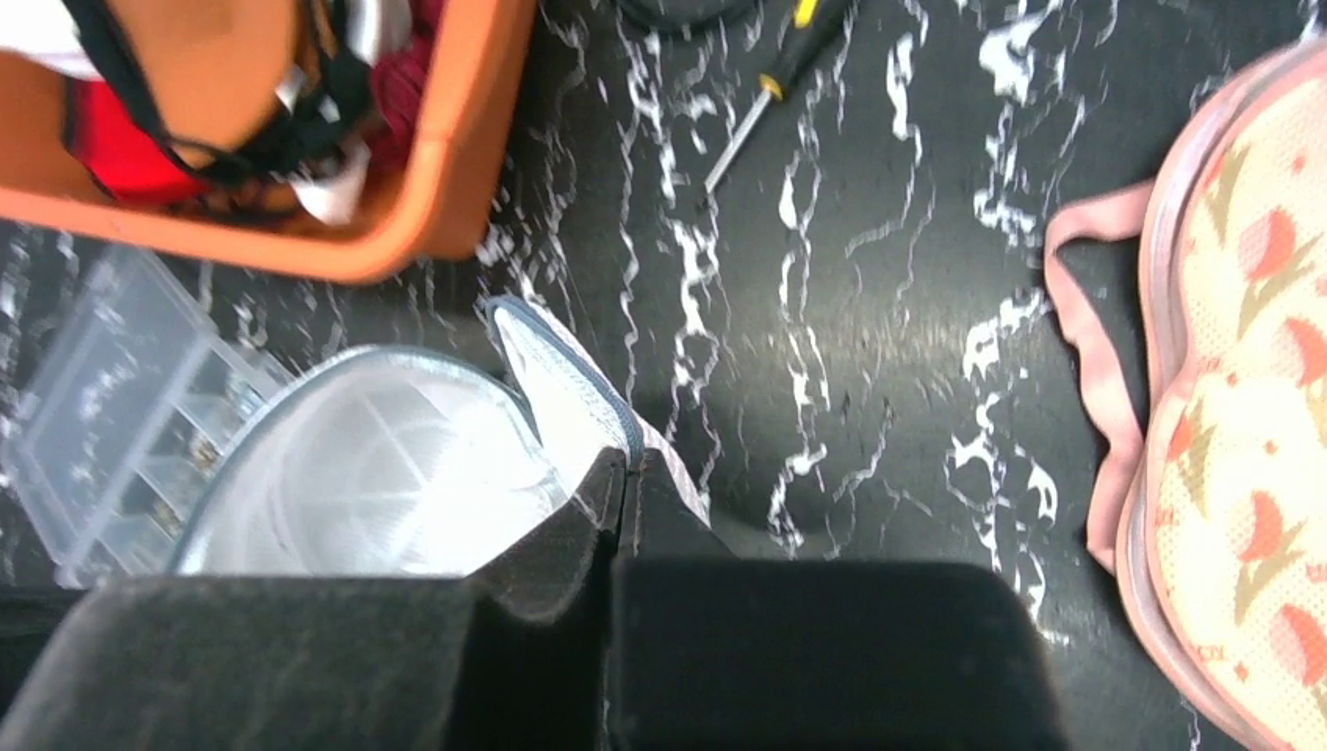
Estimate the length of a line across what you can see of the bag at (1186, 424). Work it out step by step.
Physical span ~ 24.3 cm
Edge pixels: (1186, 127), (1186, 695)
Apparent span = 695 - 127 = 568 px
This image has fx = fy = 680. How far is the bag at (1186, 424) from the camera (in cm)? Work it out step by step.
Distance from the camera = focal length * physical span / apparent span = 680 * 24.3 / 568 = 29.1 cm
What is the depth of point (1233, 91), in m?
0.287
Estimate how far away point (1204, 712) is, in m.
0.281
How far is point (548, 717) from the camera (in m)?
0.056
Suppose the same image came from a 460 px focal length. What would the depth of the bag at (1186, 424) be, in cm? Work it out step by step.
Distance from the camera = focal length * physical span / apparent span = 460 * 24.3 / 568 = 19.7 cm
